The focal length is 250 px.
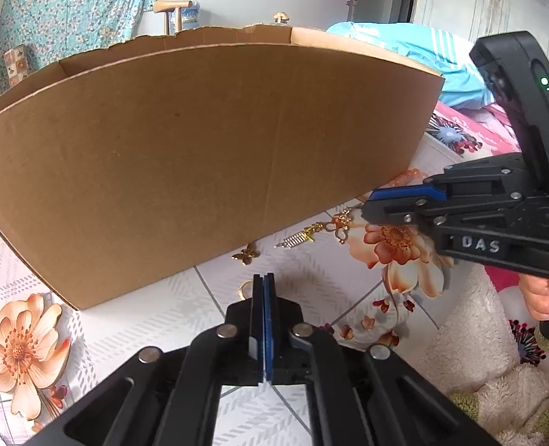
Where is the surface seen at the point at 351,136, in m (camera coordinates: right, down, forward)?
(0.044, -0.049, 0.129)

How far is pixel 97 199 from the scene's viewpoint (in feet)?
0.231

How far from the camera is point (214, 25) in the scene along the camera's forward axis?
1.545 metres

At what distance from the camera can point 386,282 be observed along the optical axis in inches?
5.59

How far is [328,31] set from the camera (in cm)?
67.5

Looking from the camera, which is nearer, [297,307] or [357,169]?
[297,307]

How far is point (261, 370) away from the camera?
0.232 feet

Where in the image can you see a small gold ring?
[245,289]

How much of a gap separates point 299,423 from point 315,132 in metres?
0.137

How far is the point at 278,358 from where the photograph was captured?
72 mm

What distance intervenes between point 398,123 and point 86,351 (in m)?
0.241

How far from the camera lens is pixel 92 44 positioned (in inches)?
42.11

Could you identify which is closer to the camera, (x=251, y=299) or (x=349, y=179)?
(x=251, y=299)

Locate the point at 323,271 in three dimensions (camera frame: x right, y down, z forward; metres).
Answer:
(0.029, 0.029, 0.144)

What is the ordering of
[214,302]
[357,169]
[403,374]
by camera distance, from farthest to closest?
[357,169], [214,302], [403,374]

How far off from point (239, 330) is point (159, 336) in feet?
0.183

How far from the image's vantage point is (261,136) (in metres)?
0.094

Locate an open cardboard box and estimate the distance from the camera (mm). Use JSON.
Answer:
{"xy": [194, 162], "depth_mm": 86}

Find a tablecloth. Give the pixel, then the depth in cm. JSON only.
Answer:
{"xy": [186, 306], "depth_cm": 11.8}

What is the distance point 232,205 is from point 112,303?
3.49 inches
